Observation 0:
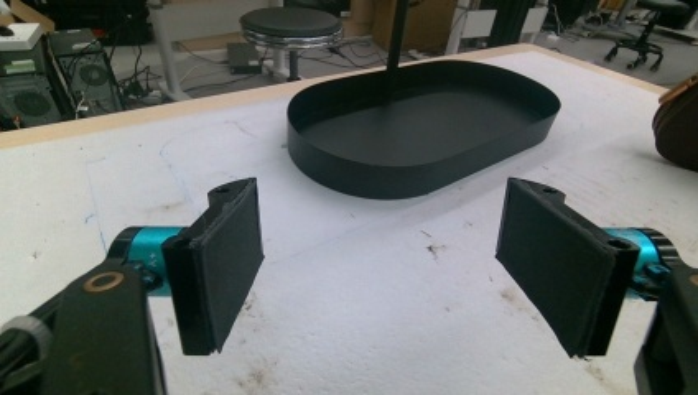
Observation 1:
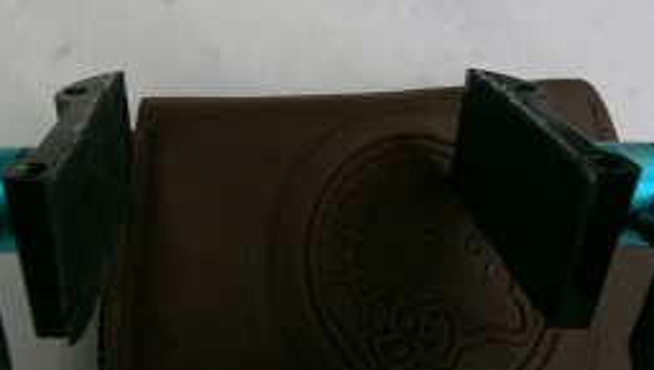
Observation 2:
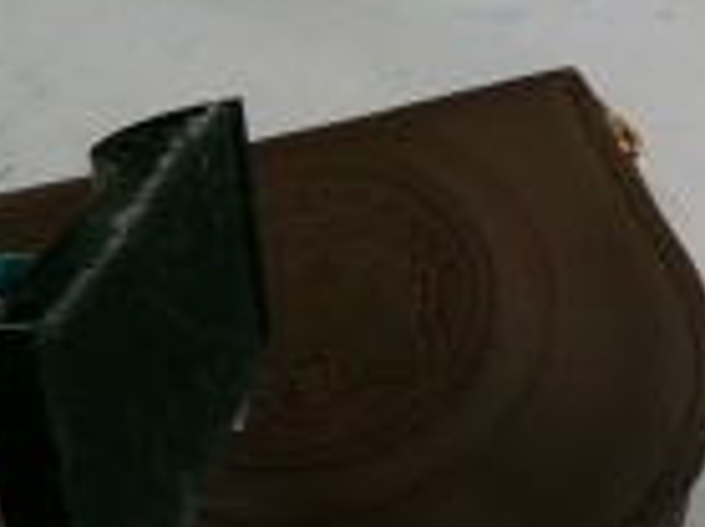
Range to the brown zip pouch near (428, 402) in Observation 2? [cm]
14.0 centimetres
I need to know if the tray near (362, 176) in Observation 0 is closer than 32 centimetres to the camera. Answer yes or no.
Yes
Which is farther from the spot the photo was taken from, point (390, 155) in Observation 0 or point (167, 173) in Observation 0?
Point (390, 155) in Observation 0
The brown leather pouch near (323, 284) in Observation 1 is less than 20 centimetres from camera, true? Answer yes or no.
Yes
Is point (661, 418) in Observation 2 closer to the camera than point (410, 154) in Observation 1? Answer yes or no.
No
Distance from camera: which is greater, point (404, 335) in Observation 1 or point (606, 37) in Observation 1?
Point (606, 37) in Observation 1
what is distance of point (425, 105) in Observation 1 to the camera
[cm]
11.6 centimetres
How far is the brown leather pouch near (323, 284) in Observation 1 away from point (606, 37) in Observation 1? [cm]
13.3 centimetres
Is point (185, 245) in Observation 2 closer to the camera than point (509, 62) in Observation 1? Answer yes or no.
Yes
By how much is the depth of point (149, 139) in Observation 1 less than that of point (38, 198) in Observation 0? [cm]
13.1 centimetres
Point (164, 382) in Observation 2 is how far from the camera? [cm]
9.3 centimetres
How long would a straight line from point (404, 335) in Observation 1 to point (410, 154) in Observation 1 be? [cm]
3.5 centimetres
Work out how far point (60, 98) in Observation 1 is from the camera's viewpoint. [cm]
8.7 centimetres
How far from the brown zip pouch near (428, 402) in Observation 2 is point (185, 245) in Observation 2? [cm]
5.1 centimetres
